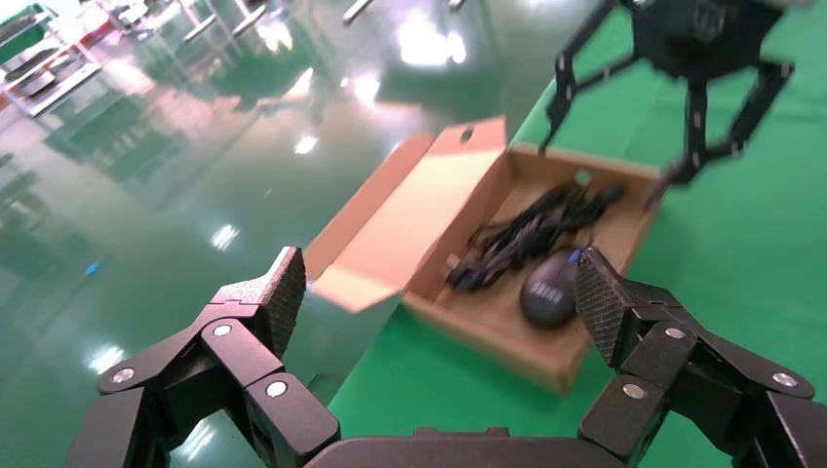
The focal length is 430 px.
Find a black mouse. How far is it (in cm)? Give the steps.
Location: (546, 294)
Opposite edges: (544, 327), (553, 252)
Apparent size = √((553 - 544)² + (327 - 252)²) = 76 px
Real size ≈ 7.7 cm
Depth = focal length × real size / apparent size = 430 × 7.7 / 76 = 43.6 cm
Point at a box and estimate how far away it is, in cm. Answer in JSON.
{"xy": [452, 182], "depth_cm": 56.7}
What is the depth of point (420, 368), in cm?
44.2
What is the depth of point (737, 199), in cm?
42.7
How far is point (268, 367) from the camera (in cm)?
9.4
